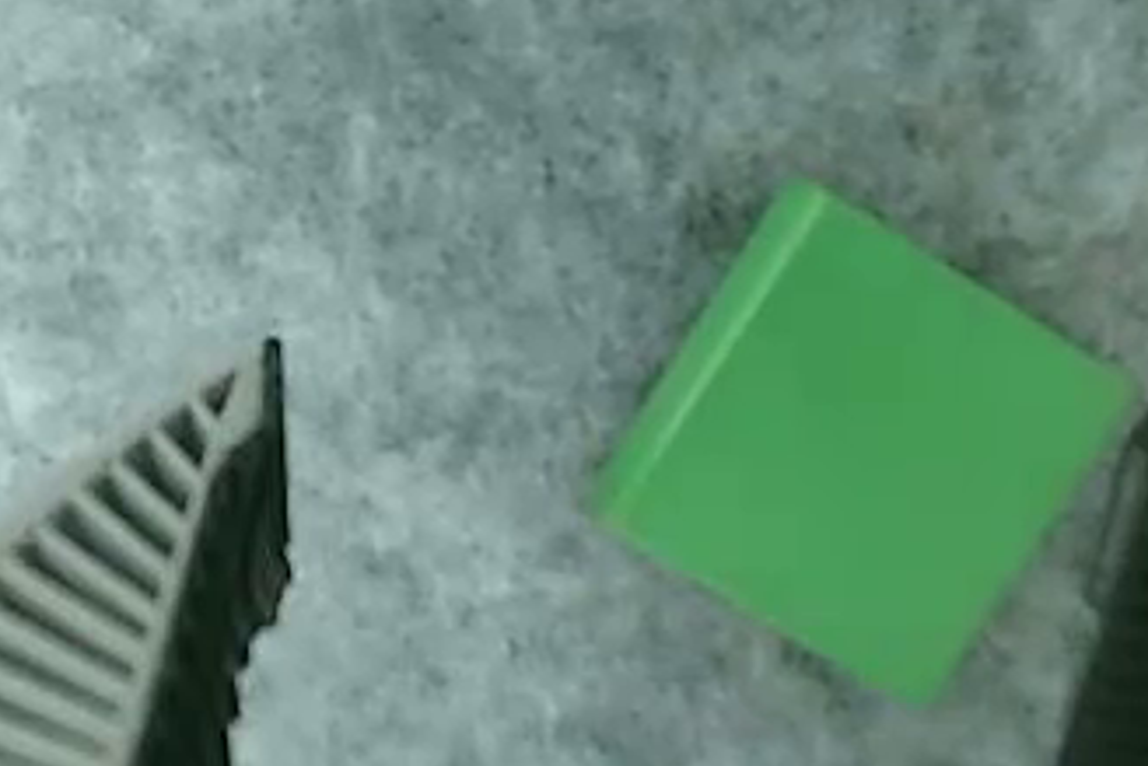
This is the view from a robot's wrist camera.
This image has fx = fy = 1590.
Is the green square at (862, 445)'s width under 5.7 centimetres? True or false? true
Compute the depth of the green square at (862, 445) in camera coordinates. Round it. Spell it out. thirteen centimetres
